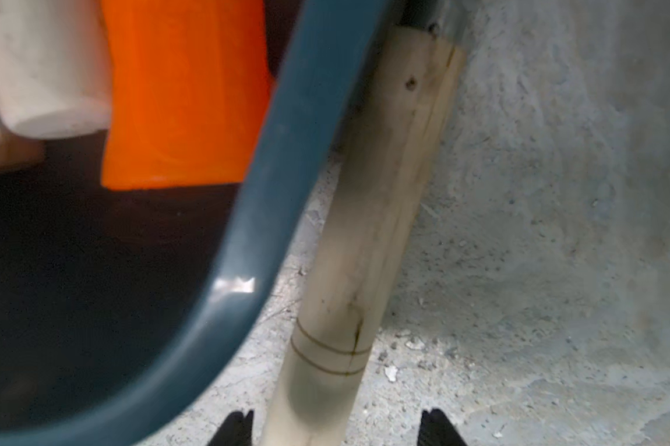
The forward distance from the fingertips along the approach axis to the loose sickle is 0.9 in.
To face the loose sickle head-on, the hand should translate 0.3 in to the right and 1.5 in up.
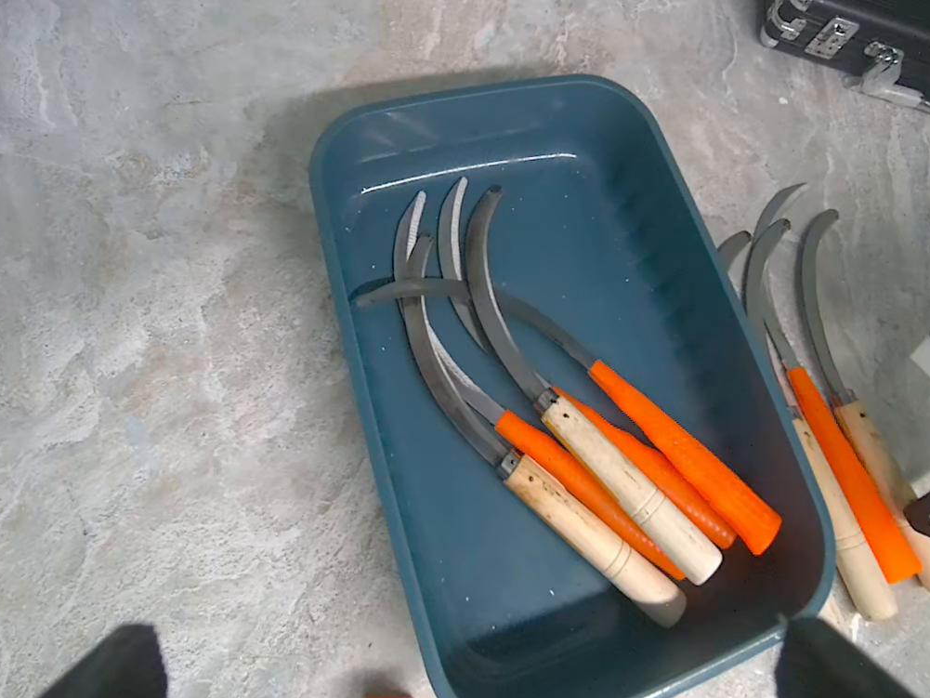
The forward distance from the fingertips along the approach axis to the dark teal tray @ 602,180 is 16.0 in.
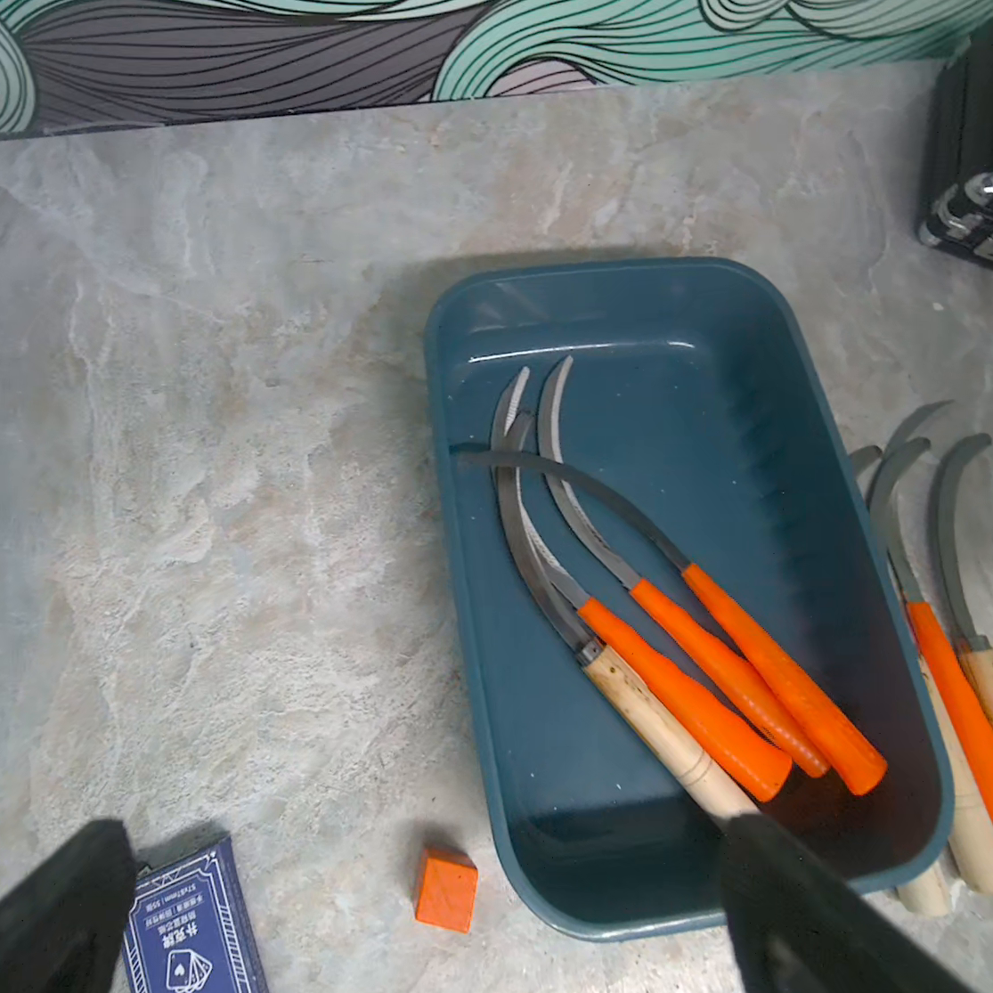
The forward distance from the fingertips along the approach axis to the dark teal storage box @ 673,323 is 15.1 in.
